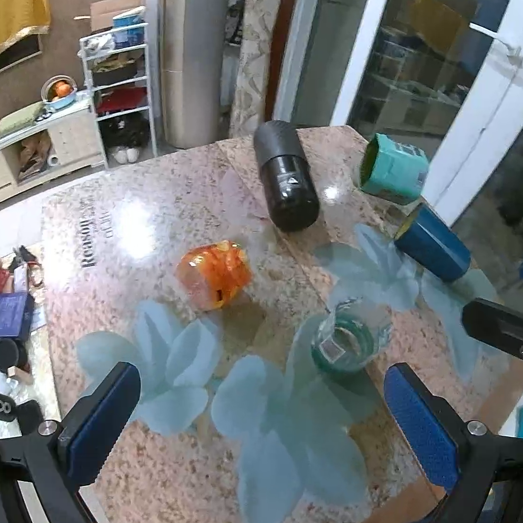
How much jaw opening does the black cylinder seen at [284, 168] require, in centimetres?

6.7 cm

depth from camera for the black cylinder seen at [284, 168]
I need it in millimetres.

366 mm

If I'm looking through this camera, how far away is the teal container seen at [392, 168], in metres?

0.403 m

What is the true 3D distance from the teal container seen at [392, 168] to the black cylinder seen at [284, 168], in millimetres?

179 mm

